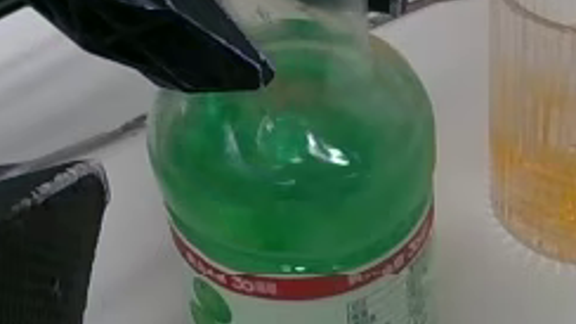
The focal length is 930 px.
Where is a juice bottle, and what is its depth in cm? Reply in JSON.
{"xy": [293, 183], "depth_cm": 17.1}
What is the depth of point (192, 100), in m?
0.172
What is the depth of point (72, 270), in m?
0.093
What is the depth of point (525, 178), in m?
0.297
